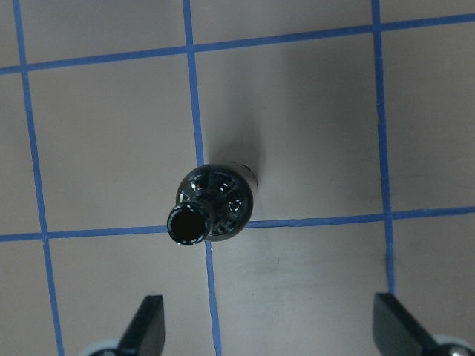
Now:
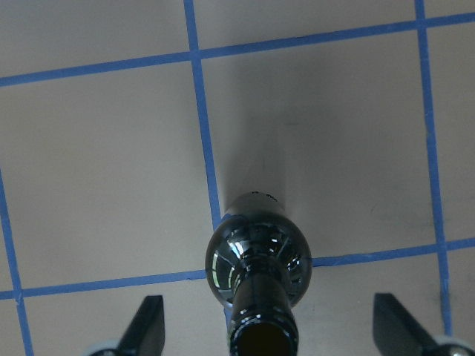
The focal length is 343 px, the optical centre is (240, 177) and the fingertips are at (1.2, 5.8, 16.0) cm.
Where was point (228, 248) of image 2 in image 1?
[191, 188]
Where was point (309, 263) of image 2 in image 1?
[249, 206]
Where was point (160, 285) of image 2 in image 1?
[155, 234]
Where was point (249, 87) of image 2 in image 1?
[232, 77]
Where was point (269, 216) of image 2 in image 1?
[227, 170]
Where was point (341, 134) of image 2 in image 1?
[306, 118]
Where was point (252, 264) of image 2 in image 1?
[202, 195]
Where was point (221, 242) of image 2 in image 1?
[186, 184]
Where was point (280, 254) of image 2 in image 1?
[227, 194]
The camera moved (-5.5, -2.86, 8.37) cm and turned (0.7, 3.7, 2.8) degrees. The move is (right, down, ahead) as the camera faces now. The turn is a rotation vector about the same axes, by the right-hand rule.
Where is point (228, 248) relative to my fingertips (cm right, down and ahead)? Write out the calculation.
Same point in image 1: (191, 188)
Lens distortion: small
Corrected for the turn = (191, 188) rotated by (-0.7, -3.7, -2.8) degrees = (169, 195)
Shift in x = 169 - 228 = -59 px
Pixels from centre = 169 - 240 = -71 px
Depth = (focal length · move right - pixels from centre · move ahead) / shift = (343 · (-5.5) - (-71) · 8.37) / (-59) = (-1886.5 - (-594.27)) / (-59) = -1292.23 / (-59) = 21.9 cm
Right of the camera = (x - centre x) · depth / focal length = (228 - 240) · 21.9 / 343 = -0.8 cm
Down from the camera = (y - centre y) · depth / focal length = (248 - 177) · 21.9 / 343 = 4.5 cm
Offset = (right, down, depth) - fingertips = (-0.8, 4.5, 21.9) - (1.2, 5.8, 16.0) = (-2.0, -1.3, 5.9) cm
Is that point where the fingertips would close? no
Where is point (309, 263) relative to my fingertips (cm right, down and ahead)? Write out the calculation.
Same point in image 1: (249, 206)
Lens distortion: small
Corrected for the turn = (249, 206) rotated by (-0.7, -3.7, -2.8) degrees = (228, 210)
Shift in x = 228 - 309 = -81 px
Pixels from centre = 228 - 240 = -12 px
Depth = (focal length · move right - pixels from centre · move ahead) / shift = (343 · (-5.5) - (-12) · 8.37) / (-81) = (-1886.5 - (-100.44)) / (-81) = -1786.06 / (-81) = 22.1 cm
Right of the camera = (x - centre x) · depth / focal length = (309 - 240) · 22.1 / 343 = 4.4 cm
Down from the camera = (y - centre y) · depth / focal length = (263 - 177) · 22.1 / 343 = 5.5 cm
Offset = (right, down, depth) - fingertips = (4.4, 5.5, 22.1) - (1.2, 5.8, 16.0) = (3.2, -0.3, 6.1) cm
Is that point where the fingertips would close? no
